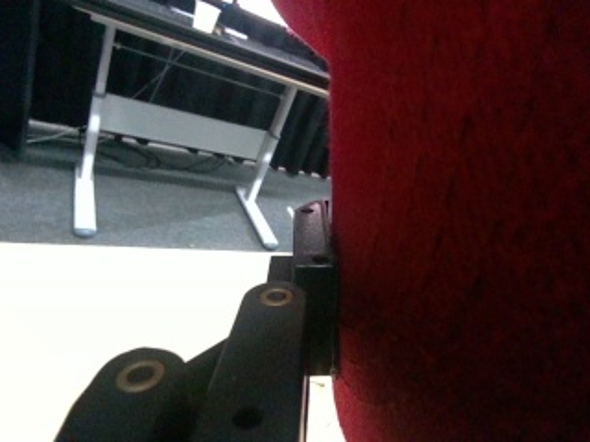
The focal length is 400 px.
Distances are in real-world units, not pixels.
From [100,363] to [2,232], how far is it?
3.723 ft

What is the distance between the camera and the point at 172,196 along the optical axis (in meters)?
1.795

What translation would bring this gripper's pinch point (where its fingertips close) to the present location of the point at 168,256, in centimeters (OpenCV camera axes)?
(-17.4, 3.8, 40.4)

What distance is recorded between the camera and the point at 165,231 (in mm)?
1559

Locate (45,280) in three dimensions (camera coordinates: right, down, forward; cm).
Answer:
(-25.5, 6.1, 41.4)

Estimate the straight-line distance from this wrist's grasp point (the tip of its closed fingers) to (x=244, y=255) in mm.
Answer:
484

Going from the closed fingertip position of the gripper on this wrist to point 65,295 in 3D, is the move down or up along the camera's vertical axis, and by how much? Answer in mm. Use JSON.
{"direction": "down", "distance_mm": 68}

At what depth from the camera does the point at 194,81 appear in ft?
5.991

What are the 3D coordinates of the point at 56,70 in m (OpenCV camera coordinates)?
(-1.003, -0.632, 1.700)

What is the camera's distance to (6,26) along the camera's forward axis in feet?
4.112

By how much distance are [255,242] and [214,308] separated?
4.164ft

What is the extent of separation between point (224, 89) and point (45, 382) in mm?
1745

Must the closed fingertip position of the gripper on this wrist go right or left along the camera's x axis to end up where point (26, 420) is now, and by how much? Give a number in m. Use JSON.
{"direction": "left", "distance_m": 0.211}

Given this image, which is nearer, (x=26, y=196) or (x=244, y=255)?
(x=244, y=255)

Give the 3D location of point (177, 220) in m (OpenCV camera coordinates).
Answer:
(-0.476, -0.004, 1.647)

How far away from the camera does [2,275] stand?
15.74 inches

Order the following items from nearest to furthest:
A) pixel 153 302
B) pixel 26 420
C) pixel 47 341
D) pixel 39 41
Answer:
pixel 26 420, pixel 47 341, pixel 153 302, pixel 39 41

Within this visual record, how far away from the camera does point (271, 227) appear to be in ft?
6.274

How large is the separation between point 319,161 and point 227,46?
1.386 m

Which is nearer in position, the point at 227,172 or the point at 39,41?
the point at 39,41

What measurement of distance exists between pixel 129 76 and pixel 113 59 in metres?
0.088

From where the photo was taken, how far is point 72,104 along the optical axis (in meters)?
1.802

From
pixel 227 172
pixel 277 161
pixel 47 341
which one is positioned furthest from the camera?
pixel 277 161

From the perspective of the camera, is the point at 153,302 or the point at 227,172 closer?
the point at 153,302

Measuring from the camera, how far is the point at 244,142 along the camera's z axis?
5.964ft

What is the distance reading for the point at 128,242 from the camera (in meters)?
1.421

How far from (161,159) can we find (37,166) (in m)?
0.575
